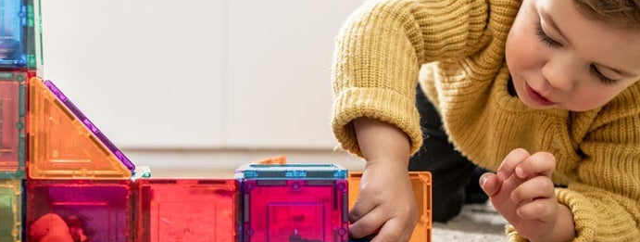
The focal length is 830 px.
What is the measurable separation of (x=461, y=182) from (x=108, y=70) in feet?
2.12

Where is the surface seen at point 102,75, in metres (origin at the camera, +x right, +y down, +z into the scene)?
(-0.38, -0.08, 1.46)

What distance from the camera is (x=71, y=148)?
0.64 m

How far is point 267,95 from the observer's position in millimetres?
1535

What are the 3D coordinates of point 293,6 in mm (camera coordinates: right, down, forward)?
(-49, -212, 1523)

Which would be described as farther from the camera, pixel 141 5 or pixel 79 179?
pixel 141 5

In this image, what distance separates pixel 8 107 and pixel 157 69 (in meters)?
0.85

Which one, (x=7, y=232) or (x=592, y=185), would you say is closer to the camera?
(x=7, y=232)

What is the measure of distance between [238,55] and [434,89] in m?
0.48

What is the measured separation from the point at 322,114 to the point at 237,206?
929 millimetres

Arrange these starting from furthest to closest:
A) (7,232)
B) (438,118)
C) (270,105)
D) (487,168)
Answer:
(270,105)
(438,118)
(487,168)
(7,232)

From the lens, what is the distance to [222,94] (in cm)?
151

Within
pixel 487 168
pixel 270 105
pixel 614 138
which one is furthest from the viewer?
pixel 270 105

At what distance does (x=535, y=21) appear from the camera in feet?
2.54

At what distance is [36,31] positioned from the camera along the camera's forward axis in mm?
641

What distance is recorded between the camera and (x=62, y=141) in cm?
64

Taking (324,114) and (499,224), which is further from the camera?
(324,114)

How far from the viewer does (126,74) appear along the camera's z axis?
1467 millimetres

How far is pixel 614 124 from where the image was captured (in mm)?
898

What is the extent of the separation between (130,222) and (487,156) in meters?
0.53

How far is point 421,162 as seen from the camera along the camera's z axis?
4.07ft

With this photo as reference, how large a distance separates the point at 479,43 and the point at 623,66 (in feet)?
0.69

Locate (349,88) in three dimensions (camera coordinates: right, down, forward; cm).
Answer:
(3, -3, 77)
